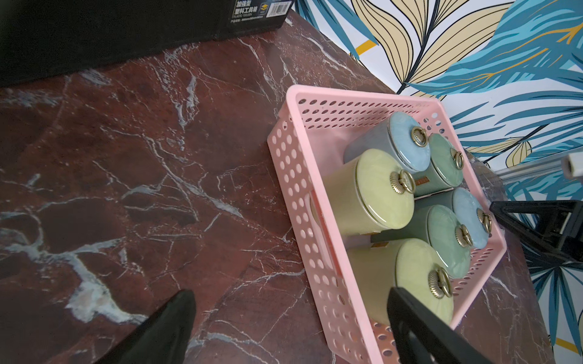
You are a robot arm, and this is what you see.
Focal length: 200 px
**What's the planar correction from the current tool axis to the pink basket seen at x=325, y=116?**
right: 4.4 cm, up: 3.8 cm

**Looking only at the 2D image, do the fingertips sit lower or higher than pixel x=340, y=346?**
higher

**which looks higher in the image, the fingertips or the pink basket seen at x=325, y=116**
the pink basket seen at x=325, y=116

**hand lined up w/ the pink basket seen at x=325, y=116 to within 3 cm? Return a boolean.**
false

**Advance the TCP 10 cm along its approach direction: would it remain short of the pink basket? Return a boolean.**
true

